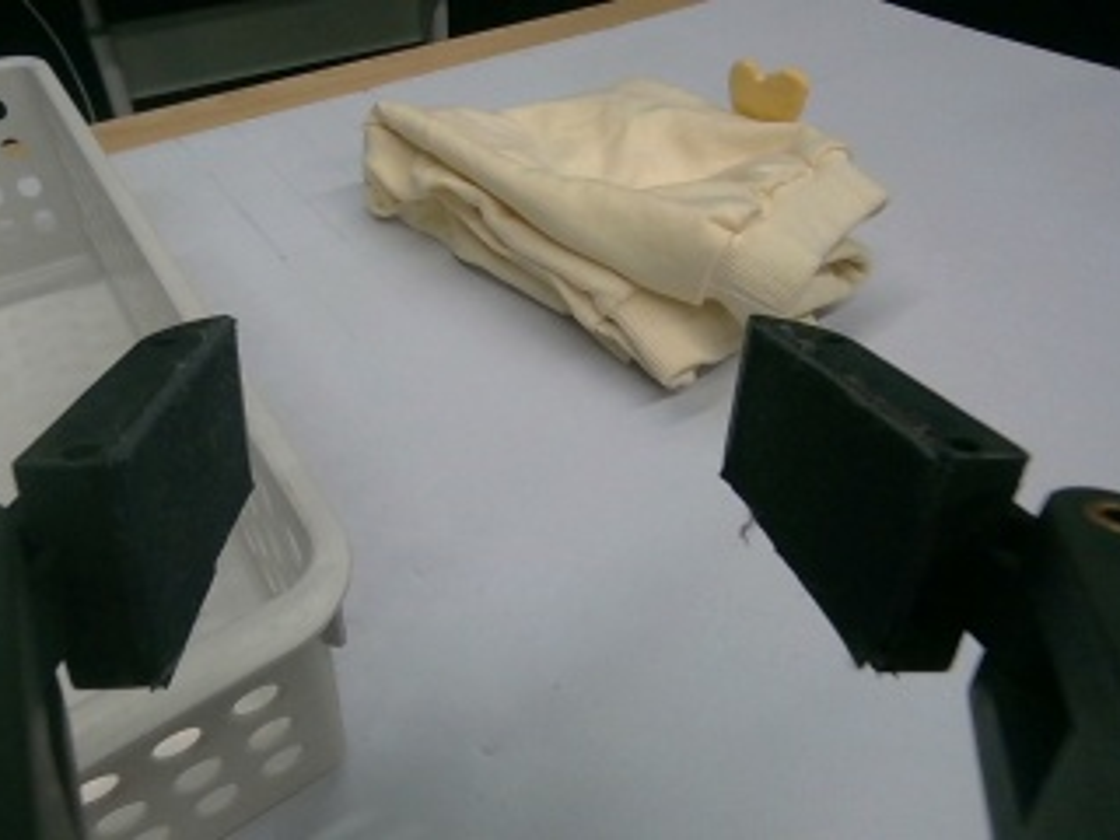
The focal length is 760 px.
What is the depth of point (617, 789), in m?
0.176
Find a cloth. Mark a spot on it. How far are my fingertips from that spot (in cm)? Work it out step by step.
Where the fingertips would meet: at (486, 387), depth ≈ 10.8 cm
Cloth: at (659, 211), depth ≈ 25.5 cm
Ahead = object depth − fingertip depth = 25.5 − 10.8 = 14.7 cm
Right of the fingertips ≈ 6.5 cm
Down from the fingertips ≈ -6.6 cm
Total distance = √(ahead² + right² + down²) = √(14.7² + 6.5² + (-6.6)²) = 17.4 cm
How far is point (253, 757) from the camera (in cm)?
15.2
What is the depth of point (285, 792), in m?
0.171
